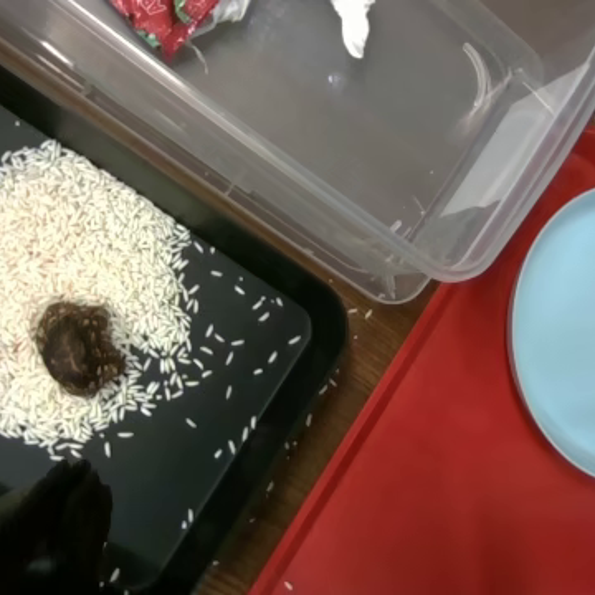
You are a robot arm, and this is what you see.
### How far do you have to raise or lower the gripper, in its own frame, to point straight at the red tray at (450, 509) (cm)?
It's 17.2cm down.

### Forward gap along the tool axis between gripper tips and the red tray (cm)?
Roughly 15.2cm ahead of the tips.

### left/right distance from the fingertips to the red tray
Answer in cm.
That's 4.9cm right.

